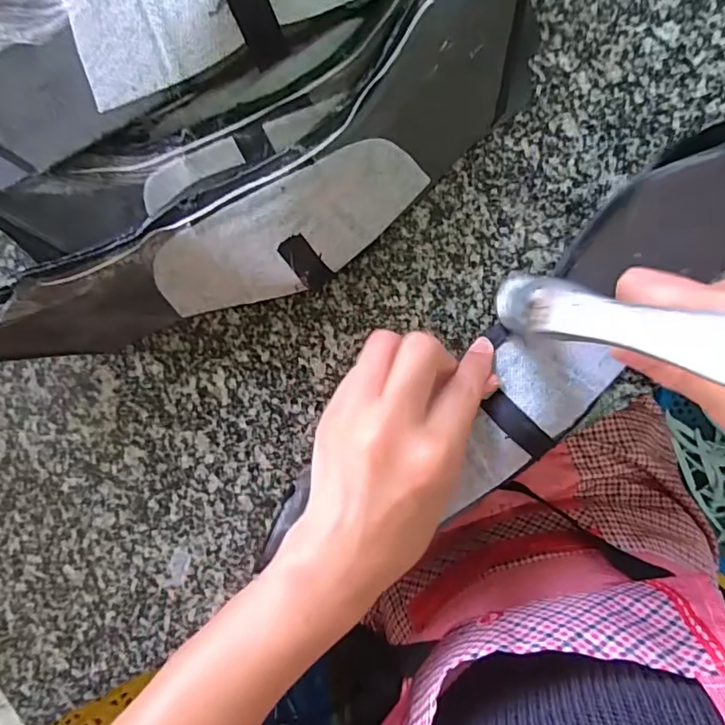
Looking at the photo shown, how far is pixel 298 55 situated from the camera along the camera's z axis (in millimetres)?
231

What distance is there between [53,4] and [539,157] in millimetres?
228

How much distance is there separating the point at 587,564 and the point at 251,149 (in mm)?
357

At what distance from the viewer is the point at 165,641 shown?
32.3cm

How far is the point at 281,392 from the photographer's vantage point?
0.990 feet

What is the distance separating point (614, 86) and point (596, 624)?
28.4cm

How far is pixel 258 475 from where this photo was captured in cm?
30.7

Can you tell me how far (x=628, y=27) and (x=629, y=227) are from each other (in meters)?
0.110

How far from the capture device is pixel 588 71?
0.876 ft

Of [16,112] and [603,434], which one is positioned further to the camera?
[603,434]

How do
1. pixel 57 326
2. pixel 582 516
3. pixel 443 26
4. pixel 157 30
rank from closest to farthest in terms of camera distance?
pixel 157 30
pixel 443 26
pixel 57 326
pixel 582 516

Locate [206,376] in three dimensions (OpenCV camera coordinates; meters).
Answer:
(-0.091, 0.009, 0.307)

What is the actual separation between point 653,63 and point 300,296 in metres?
0.224

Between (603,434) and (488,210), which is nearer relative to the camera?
(488,210)

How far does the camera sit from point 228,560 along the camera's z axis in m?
0.315

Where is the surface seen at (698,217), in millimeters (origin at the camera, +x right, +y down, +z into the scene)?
(158, -67, 230)

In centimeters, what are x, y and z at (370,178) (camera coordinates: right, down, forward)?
(0.5, -8.9, 25.1)

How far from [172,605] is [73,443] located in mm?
118

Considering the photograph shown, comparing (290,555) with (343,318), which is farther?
(343,318)

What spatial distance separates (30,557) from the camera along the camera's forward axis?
33.3 centimetres

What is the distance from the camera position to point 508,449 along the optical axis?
0.898 feet

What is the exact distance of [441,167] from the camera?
277 mm

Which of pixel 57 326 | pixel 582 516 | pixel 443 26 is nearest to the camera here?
pixel 443 26
